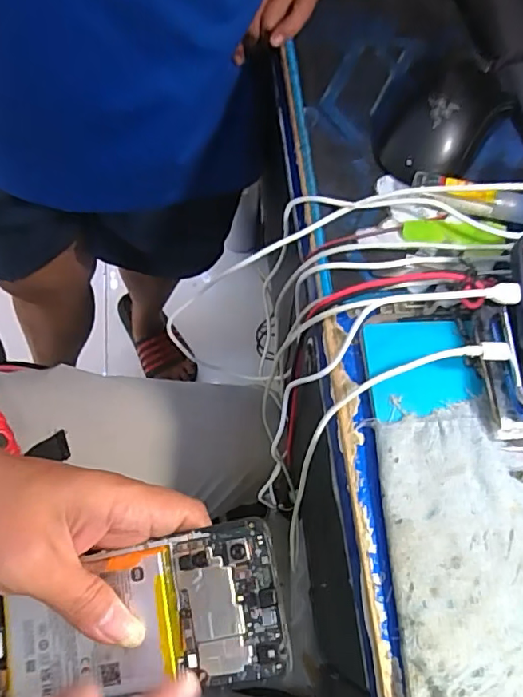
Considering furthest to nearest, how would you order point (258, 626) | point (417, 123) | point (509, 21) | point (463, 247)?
point (509, 21) → point (417, 123) → point (463, 247) → point (258, 626)

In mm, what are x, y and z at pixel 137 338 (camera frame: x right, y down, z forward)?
(-267, -4, 1212)

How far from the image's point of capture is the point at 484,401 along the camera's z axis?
1.073 feet

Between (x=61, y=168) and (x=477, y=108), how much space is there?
0.37 m

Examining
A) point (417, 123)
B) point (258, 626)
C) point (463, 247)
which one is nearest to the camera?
point (258, 626)

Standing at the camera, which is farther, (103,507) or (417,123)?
(417,123)

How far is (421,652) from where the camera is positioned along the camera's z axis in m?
0.26

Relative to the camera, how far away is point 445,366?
13.40 inches

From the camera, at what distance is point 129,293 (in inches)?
47.44

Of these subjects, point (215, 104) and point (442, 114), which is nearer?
point (442, 114)

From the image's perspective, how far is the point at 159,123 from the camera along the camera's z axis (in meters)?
0.50

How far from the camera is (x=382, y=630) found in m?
0.28

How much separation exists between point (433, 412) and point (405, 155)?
0.20 meters

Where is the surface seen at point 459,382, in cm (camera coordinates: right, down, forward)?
(13.0, 2.6, 33.5)

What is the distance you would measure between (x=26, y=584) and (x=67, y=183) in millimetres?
432

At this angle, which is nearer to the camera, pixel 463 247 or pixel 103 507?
pixel 103 507

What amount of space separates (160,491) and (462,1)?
0.52 meters

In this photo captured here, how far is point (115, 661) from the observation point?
9.43 inches

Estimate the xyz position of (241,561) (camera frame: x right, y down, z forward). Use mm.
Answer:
(-9, 103, 238)

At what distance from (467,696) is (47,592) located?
22.0 cm

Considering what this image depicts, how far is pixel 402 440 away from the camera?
0.31 metres

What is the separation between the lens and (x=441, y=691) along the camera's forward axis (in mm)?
249
